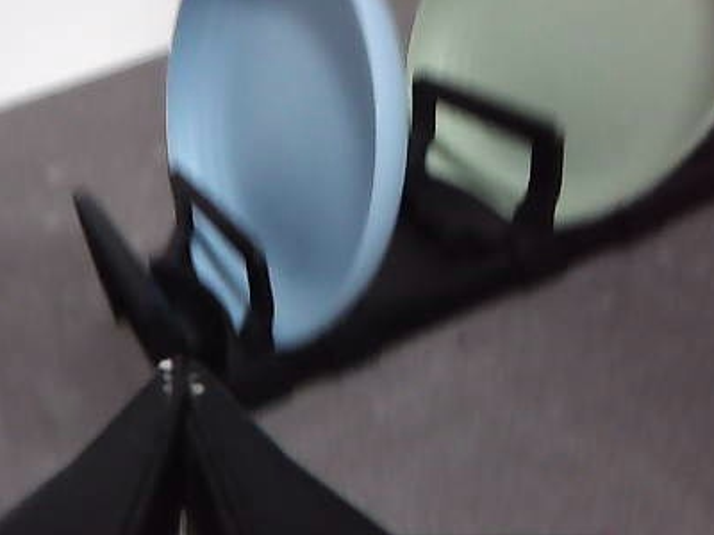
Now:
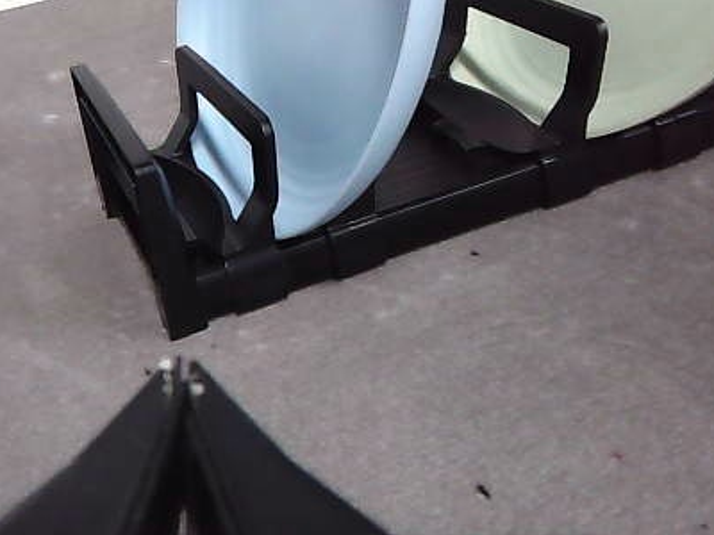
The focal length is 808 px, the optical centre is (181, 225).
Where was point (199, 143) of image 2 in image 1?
[197, 249]
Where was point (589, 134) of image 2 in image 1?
[557, 228]
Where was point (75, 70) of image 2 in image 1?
[77, 196]
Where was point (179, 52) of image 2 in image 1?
[173, 168]
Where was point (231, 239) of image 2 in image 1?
[234, 353]
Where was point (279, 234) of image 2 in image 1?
[278, 347]
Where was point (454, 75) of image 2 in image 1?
[428, 170]
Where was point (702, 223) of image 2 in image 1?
[668, 301]
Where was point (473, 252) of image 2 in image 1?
[461, 340]
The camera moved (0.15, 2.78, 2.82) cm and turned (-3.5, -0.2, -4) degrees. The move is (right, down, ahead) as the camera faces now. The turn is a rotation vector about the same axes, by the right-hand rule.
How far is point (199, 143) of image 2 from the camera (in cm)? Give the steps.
Same point in image 1: (197, 249)
Lens distortion: small
Without the rotation = (197, 249) rotated by (3.5, 0.2, 4) degrees = (200, 201)
Parallax in y = 201 - 143 = 58 px
Pixels from centre = 201 - 225 = -24 px
Depth = (focal length * move down - pixels from centre * move ahead) / parallax = (808 * 2.78 - (-24) * 2.82) / 58 = (2246.24 - (-67.68)) / 58 = 2313.92 / 58 = 39.9 cm
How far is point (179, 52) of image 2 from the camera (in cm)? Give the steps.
Same point in image 1: (173, 168)
Lens distortion: small
Without the rotation = (173, 168) rotated by (3.5, 0.2, 4) degrees = (182, 118)
Parallax in y = 118 - 52 = 66 px
Pixels from centre = 118 - 225 = -107 px
Depth = (focal length * move down - pixels from centre * move ahead) / parallax = (808 * 2.78 - (-107) * 2.82) / 66 = (2246.24 - (-301.74)) / 66 = 2547.98 / 66 = 38.6 cm
